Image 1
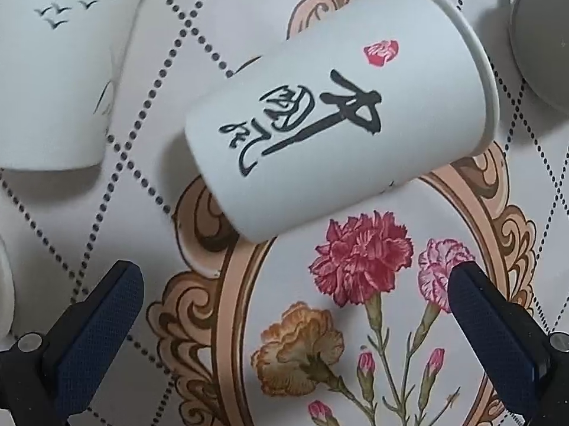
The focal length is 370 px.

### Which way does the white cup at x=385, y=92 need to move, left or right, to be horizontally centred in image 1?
Left

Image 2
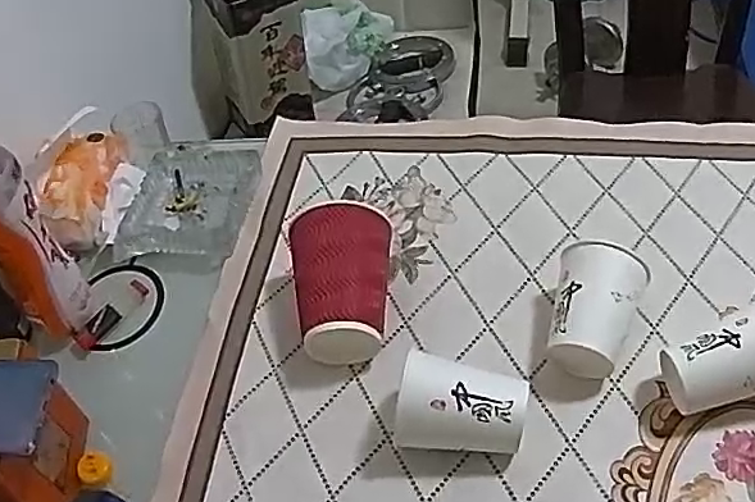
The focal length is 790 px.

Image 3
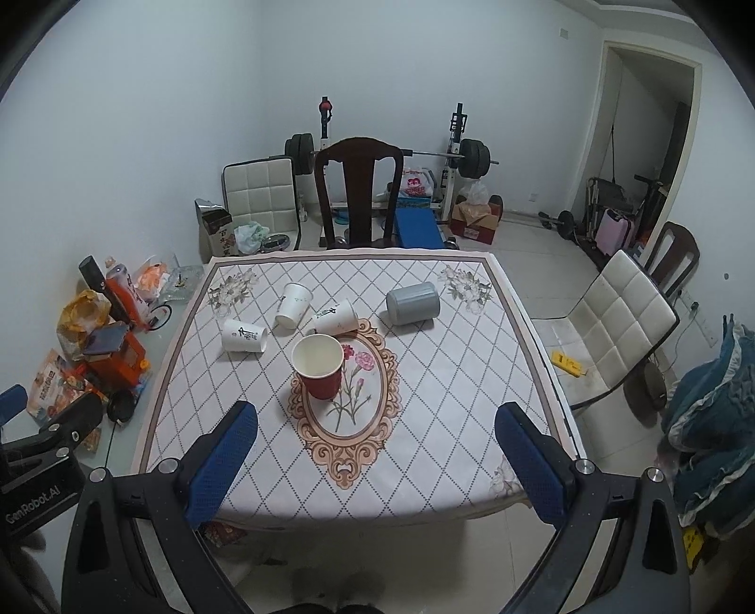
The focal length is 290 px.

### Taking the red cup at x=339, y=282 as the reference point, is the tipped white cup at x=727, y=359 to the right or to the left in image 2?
Right

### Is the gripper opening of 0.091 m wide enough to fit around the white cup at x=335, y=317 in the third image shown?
Yes

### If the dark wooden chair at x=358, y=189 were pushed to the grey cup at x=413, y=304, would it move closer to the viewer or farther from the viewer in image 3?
Closer

